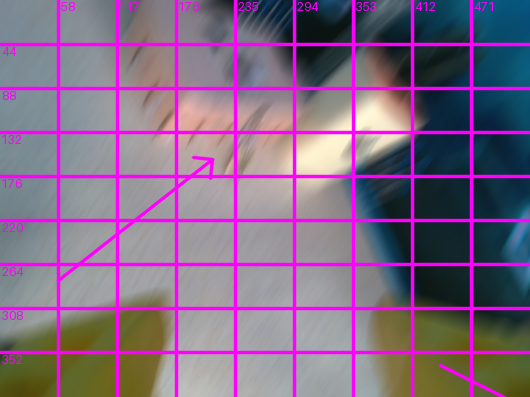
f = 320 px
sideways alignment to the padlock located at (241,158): 0.04 metres left.
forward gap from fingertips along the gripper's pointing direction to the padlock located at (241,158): 0.38 metres.
